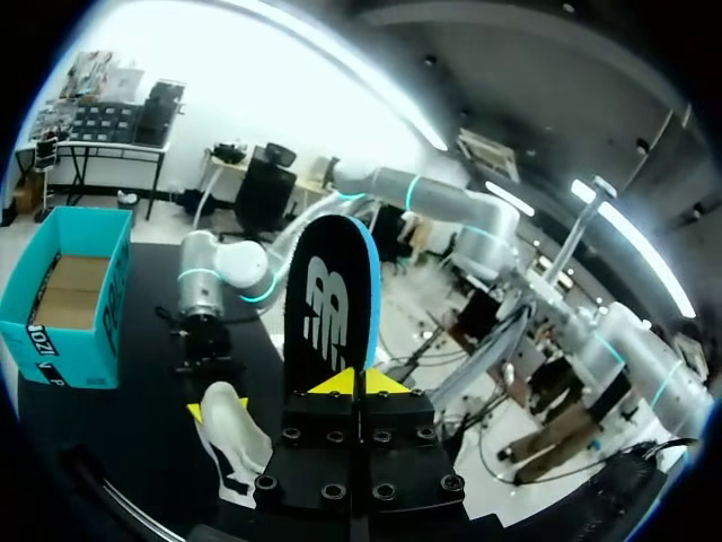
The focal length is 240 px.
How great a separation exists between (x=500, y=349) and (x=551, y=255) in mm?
6261

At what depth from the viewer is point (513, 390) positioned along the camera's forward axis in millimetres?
999

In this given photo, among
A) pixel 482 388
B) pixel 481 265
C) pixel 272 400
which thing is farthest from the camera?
pixel 482 388

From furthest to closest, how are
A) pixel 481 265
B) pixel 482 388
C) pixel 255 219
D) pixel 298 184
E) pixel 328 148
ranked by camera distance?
pixel 328 148
pixel 298 184
pixel 482 388
pixel 255 219
pixel 481 265

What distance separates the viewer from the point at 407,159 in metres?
4.17

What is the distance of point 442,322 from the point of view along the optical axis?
127.5cm

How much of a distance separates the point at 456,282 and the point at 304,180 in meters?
3.63

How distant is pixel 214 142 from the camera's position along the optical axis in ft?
6.66

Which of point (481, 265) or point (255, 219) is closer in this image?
point (481, 265)

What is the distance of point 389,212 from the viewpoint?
320.6 centimetres

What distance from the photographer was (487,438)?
161.2cm

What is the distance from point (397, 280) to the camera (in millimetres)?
3818

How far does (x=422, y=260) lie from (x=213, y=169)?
471.9 cm

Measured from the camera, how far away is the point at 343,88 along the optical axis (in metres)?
2.56

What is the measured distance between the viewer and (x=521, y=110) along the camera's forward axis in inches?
84.11

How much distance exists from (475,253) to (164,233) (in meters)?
2.48

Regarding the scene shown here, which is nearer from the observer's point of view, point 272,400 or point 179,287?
point 179,287

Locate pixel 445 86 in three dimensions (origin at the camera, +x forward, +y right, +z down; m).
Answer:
(2.798, 1.341, -3.143)

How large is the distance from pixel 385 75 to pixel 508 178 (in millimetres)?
2928

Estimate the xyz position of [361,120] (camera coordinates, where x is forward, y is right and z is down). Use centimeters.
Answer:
(309.0, -2.6, -242.3)

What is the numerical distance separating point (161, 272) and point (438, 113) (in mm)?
4428

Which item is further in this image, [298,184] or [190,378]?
[298,184]

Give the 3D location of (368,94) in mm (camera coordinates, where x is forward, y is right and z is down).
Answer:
(2828, 77, -2783)
